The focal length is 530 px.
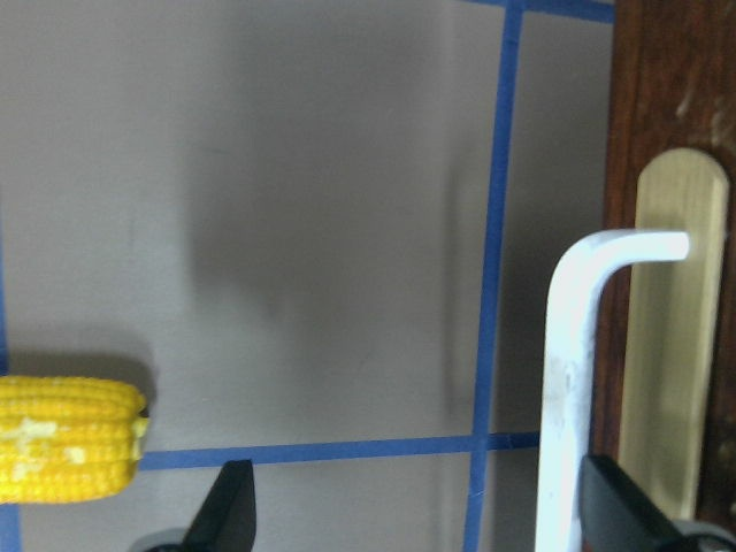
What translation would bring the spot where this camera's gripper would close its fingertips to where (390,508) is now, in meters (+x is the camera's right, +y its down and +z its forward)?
(-0.001, 0.076, 0.149)

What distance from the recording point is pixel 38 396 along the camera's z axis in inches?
9.60

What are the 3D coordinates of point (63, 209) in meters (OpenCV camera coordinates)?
(-0.150, -0.033, 0.259)

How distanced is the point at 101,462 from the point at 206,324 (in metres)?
0.08

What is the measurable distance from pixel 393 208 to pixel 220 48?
116 mm

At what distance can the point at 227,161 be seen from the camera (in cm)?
27.0

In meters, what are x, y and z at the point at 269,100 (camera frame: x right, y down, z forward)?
(-0.051, -0.090, 0.269)

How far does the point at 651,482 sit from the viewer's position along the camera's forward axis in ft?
0.56

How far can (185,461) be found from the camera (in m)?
0.29

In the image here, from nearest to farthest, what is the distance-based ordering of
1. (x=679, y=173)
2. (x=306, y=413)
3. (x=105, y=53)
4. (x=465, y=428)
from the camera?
1. (x=679, y=173)
2. (x=105, y=53)
3. (x=306, y=413)
4. (x=465, y=428)

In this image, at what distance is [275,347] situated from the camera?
0.29 metres

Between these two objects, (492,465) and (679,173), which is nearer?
(679,173)

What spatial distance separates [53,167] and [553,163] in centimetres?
25.9

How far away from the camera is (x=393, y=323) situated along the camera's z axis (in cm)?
29.2

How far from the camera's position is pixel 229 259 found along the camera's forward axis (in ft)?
0.91

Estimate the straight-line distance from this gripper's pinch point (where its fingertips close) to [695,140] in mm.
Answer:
135

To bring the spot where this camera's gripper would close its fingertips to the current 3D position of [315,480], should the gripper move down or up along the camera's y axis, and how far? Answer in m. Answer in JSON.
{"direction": "down", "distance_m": 0.055}

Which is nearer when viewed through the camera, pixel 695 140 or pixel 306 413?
pixel 695 140

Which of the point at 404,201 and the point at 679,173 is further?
the point at 404,201

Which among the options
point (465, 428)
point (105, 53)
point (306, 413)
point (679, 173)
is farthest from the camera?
point (465, 428)

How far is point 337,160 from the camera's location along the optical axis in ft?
0.91

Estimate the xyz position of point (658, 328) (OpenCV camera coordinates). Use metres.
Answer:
(0.090, 0.016, 0.167)

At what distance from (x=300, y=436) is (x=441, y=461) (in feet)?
0.28

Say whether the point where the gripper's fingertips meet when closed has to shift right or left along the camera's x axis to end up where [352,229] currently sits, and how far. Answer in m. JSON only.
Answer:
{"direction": "left", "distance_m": 0.022}

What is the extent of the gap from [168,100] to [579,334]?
0.22 m

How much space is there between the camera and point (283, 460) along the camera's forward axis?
0.964 ft

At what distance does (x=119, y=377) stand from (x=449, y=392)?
0.583 ft
